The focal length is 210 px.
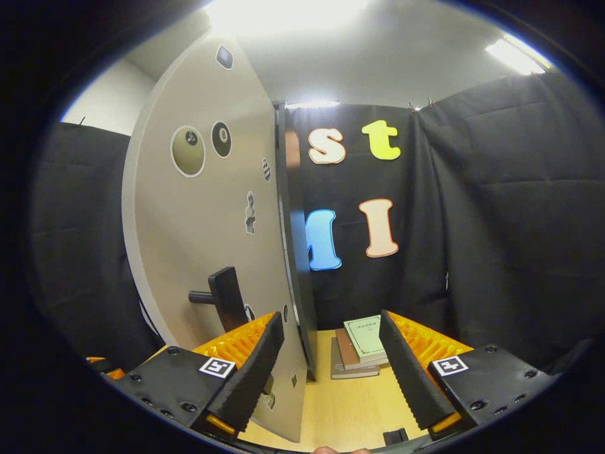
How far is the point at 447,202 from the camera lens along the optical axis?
2.522ft

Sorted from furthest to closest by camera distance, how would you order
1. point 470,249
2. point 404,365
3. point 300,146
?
point 300,146 > point 470,249 > point 404,365

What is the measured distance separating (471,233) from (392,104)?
1034 millimetres

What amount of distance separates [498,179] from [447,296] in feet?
2.149

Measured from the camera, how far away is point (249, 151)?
0.986 feet

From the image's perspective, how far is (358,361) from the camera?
1.581 ft

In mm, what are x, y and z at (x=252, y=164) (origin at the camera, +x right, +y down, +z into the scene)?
(-84, -115, 309)

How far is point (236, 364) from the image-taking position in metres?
0.072

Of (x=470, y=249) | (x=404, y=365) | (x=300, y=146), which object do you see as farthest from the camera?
(x=300, y=146)

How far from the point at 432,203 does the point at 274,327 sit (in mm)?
1003

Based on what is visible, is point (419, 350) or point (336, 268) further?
point (336, 268)

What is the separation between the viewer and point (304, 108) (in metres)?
0.916

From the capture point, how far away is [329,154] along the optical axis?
0.916 metres

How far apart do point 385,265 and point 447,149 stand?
75.9 centimetres

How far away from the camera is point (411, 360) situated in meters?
0.067

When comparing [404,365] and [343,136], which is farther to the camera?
[343,136]

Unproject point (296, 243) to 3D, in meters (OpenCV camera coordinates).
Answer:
(-0.014, 0.041, 0.454)

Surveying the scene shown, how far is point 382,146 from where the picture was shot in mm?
950

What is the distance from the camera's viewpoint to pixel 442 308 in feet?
2.415

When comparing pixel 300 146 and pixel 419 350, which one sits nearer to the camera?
pixel 419 350

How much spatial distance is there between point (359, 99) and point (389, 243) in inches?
39.25

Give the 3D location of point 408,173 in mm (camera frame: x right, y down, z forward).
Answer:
(556, -334, 932)

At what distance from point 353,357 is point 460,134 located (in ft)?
3.905
